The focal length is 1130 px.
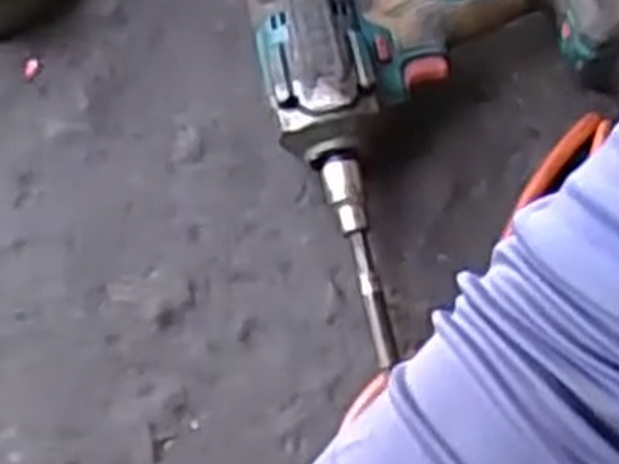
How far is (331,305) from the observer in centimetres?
60.8

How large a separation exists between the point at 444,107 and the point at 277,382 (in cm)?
18.5

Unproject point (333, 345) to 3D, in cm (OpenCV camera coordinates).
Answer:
(1.3, 6.0, 60.5)

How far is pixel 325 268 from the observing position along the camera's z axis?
2.028ft

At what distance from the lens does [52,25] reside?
67.6cm

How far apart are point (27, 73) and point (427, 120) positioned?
0.761 ft

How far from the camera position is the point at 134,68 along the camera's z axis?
669 millimetres

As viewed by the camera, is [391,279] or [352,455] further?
[391,279]

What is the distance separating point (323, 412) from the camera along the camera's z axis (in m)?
0.590

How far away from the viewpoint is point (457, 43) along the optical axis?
623 mm

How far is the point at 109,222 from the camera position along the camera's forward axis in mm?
634

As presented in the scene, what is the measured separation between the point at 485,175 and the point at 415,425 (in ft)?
1.204

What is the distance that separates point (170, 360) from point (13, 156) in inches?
5.96

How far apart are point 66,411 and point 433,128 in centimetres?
25.4

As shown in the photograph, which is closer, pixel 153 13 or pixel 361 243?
pixel 361 243

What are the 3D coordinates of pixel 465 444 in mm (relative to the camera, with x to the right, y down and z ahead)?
(39, 53, 283)

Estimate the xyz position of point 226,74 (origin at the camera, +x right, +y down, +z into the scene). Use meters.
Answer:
(-0.048, -0.091, 0.659)

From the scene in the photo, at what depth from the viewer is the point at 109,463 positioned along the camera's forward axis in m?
0.588

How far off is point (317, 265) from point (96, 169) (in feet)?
0.444

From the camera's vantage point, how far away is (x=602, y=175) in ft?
0.952

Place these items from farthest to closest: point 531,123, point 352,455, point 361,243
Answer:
point 531,123, point 361,243, point 352,455

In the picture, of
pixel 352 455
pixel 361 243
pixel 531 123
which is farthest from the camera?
pixel 531 123
